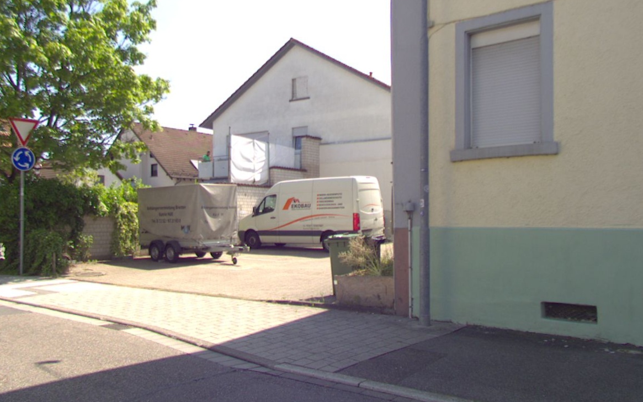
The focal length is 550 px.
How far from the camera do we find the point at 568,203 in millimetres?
6736

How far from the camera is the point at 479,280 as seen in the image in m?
7.25

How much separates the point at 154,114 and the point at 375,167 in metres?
12.9

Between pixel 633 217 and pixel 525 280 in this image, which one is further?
pixel 525 280

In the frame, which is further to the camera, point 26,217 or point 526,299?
point 26,217

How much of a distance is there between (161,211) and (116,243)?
2011mm

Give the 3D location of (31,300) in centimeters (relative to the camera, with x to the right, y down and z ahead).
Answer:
(-553, 184, 999)

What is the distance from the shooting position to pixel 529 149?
6.89 meters

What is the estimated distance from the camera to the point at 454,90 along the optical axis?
297 inches

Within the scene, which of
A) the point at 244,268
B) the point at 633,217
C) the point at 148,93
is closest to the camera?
the point at 633,217

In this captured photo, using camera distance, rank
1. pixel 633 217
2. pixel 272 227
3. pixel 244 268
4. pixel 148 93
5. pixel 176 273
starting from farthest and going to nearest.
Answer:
pixel 272 227 → pixel 148 93 → pixel 244 268 → pixel 176 273 → pixel 633 217

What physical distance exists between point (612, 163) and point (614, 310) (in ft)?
5.15

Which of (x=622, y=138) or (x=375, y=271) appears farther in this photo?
(x=375, y=271)

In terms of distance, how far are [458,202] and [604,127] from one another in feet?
6.07

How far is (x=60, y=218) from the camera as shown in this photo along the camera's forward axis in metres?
15.7

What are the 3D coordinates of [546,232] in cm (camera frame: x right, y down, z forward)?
(264, 36, 682)

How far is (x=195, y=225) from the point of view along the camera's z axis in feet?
52.3

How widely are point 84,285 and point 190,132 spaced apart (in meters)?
45.5

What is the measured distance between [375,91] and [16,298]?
769 inches

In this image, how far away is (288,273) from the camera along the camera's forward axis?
14093 mm

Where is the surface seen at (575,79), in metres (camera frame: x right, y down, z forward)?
(2.91, -1.36, 6.69)

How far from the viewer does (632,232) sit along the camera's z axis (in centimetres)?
631

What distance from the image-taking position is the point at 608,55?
6510 mm
